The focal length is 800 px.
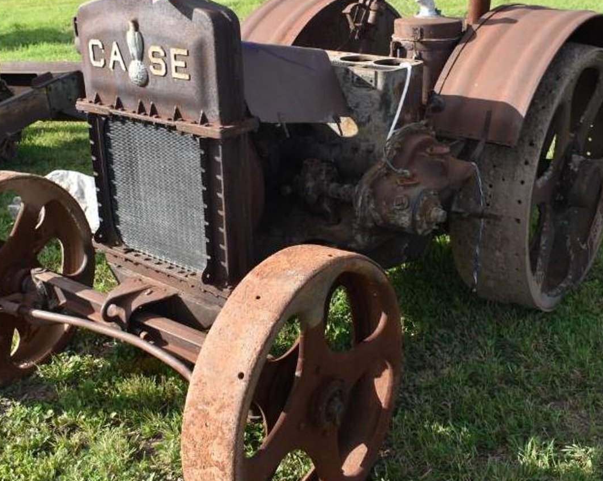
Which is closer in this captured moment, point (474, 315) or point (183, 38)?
point (183, 38)

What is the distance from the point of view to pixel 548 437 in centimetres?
277

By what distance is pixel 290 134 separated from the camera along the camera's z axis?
302cm

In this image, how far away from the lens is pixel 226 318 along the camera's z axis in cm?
208

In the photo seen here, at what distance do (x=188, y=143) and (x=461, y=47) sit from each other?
1.24 metres

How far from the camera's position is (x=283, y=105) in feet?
8.66

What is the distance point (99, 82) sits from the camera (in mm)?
2725

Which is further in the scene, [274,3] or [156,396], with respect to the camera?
[274,3]

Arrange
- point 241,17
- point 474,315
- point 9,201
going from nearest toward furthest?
1. point 474,315
2. point 9,201
3. point 241,17

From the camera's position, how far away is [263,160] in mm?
2937

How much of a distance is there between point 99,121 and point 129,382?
1.00 metres

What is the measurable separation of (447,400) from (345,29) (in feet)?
6.41

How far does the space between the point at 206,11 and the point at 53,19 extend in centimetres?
1394

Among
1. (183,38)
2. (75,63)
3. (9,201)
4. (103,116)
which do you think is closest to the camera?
(183,38)

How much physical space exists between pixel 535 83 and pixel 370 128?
2.05ft

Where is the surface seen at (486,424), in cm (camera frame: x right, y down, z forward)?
(64, 64, 281)

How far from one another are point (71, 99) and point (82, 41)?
3.23 metres

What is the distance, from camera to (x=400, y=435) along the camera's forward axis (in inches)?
110

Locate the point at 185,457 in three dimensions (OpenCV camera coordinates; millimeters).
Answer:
(-297, 558, 2066)

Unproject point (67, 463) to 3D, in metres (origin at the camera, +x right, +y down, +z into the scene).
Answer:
(-0.78, 0.74, 2.67)

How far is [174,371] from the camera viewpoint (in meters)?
3.13

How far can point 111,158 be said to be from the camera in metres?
2.86

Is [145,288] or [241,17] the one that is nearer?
[145,288]
